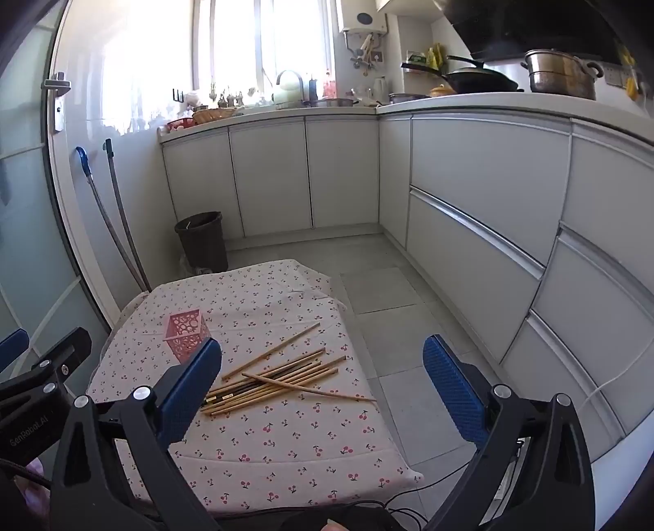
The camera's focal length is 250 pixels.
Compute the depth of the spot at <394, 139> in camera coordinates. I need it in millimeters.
About 1059 mm.

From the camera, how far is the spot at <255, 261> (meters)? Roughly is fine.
About 1.35 m.

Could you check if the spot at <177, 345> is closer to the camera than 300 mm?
No.

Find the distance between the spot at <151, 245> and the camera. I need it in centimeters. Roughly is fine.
About 99 cm.

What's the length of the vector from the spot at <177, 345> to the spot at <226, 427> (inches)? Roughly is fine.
About 7 in.

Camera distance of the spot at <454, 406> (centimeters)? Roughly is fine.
About 8 cm.

